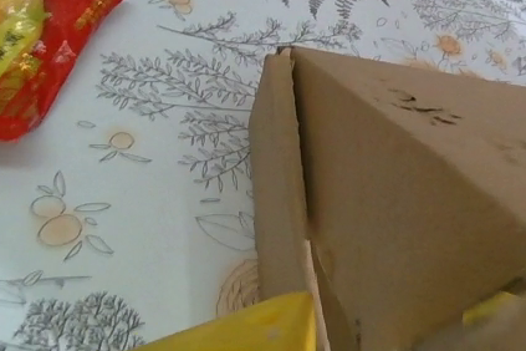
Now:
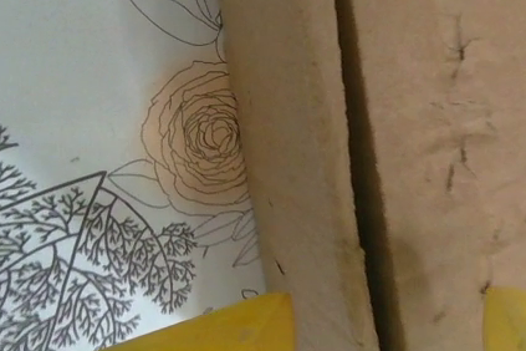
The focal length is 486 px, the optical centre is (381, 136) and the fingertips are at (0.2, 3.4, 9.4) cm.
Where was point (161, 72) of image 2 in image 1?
[225, 269]
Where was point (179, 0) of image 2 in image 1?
[232, 227]
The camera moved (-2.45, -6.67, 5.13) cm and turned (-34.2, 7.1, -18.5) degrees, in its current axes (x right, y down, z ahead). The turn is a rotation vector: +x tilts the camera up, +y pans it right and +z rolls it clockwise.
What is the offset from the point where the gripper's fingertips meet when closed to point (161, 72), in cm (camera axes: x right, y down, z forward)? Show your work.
Match in image 1: (225, 269)
Lens distortion: small
With the camera's turn undone = (225, 269) rotated by (34.2, -7.1, 18.5) degrees = (157, -102)
Parallax in y = -102 - 72 = -174 px
Pixels from centre = -102 - 136 = -238 px
Depth = (focal length · move down - pixels from centre · move ahead) / parallax = (486 · (-6.67) - (-238) · 5.13) / (-174) = (-3241.62 - (-1220.94)) / (-174) = -2020.68 / (-174) = 11.6 cm
Right of the camera = (x - centre x) · depth / focal length = (161 - 381) · 11.6 / 486 = -5.3 cm
Down from the camera = (y - centre y) · depth / focal length = (72 - 136) · 11.6 / 486 = -1.5 cm
From the fingertips = (right, down, depth) - fingertips = (-5.3, -1.5, 11.6) - (0.2, 3.4, 9.4) = (-5.5, -4.9, 2.2) cm
Is that point where the fingertips would close? no
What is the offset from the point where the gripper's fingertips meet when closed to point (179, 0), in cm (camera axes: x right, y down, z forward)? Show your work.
Match in image 1: (232, 227)
Lens distortion: small
With the camera's turn undone = (232, 227) rotated by (34.2, -7.1, 18.5) degrees = (170, -150)
Parallax in y = -150 - 0 = -150 px
Pixels from centre = -150 - 136 = -286 px
Depth = (focal length · move down - pixels from centre · move ahead) / parallax = (486 · (-6.67) - (-286) · 5.13) / (-150) = (-3241.62 - (-1467.18)) / (-150) = -1774.44 / (-150) = 11.8 cm
Right of the camera = (x - centre x) · depth / focal length = (179 - 381) · 11.8 / 486 = -4.9 cm
Down from the camera = (y - centre y) · depth / focal length = (0 - 136) · 11.8 / 486 = -3.3 cm
From the fingertips = (right, down, depth) - fingertips = (-4.9, -3.3, 11.8) - (0.2, 3.4, 9.4) = (-5.1, -6.7, 2.4) cm
Is that point where the fingertips would close? no
